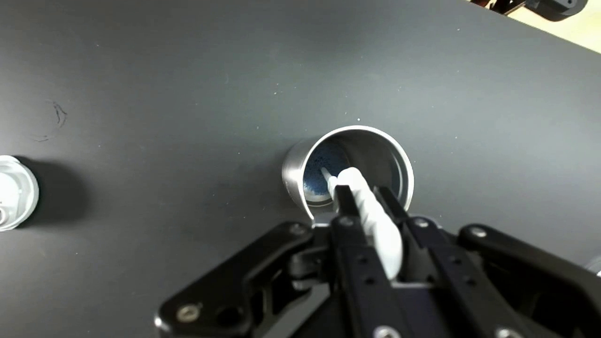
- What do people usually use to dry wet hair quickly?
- A hair dryer.
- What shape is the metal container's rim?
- The metal container's rim is round.
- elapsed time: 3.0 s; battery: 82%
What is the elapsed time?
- The elapsed time is 3.0 s.
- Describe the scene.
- A black gripper holds a white object over an open metal container on a dark surface. A small clear, round item sits at the left edge, and part of a black object shows at the top right.
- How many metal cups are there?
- Just one.
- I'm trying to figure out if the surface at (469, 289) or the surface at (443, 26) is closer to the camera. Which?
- the surface at (469, 289)
